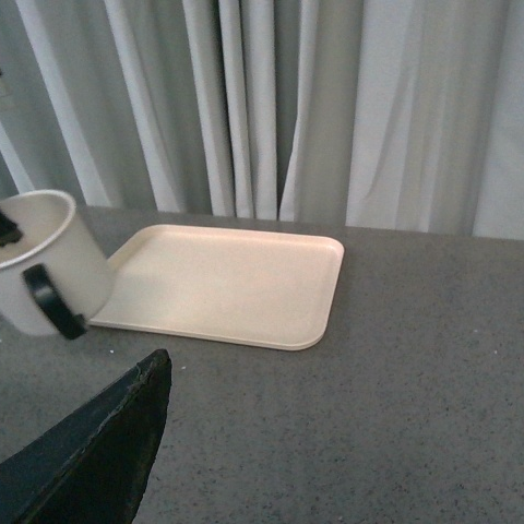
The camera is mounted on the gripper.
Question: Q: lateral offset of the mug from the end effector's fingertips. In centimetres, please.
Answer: 22.4 left

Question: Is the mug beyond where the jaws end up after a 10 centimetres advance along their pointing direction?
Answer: Yep.

